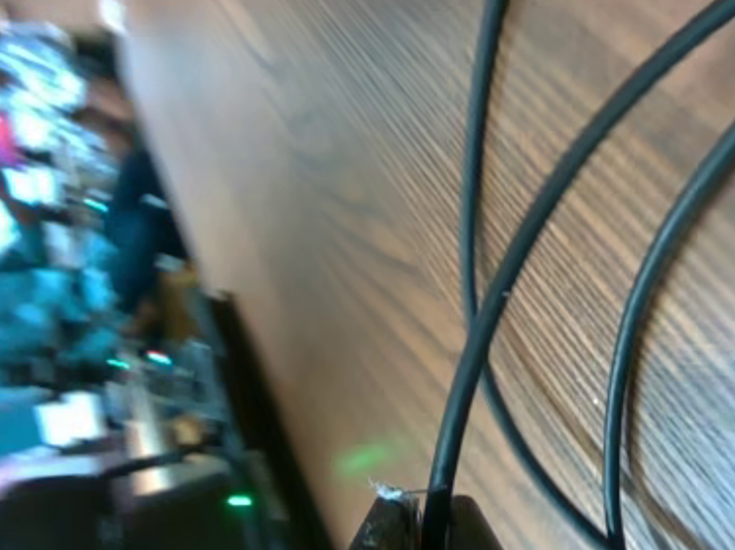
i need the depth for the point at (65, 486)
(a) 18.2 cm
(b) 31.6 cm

(b)

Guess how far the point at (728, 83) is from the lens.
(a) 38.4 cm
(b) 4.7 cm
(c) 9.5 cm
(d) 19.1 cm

(c)

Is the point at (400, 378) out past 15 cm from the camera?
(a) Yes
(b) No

(a)

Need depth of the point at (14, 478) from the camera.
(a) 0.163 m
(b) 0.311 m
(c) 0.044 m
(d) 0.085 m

(b)

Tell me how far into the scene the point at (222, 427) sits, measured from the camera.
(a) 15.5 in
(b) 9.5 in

(a)

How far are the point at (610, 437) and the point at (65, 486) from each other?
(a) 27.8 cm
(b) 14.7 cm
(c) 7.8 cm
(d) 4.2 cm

(a)

